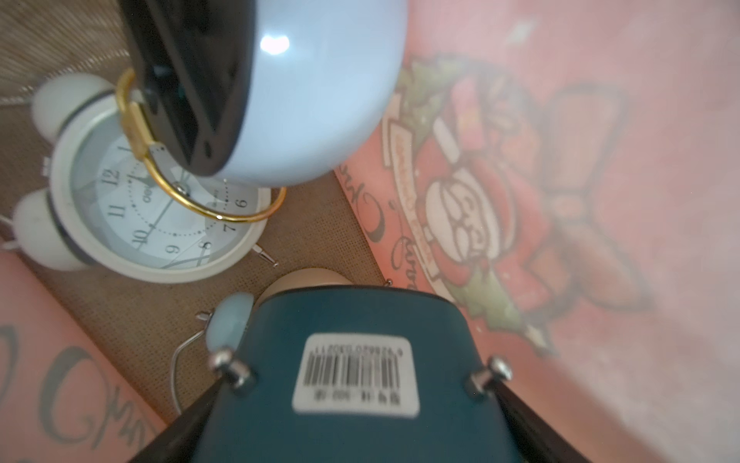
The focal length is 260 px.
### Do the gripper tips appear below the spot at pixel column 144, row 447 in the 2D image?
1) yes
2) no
2)

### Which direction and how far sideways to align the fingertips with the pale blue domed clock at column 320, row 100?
10 mm to the left

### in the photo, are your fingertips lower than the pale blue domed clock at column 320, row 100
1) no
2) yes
2)

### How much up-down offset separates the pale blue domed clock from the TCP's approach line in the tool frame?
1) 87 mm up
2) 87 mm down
1)

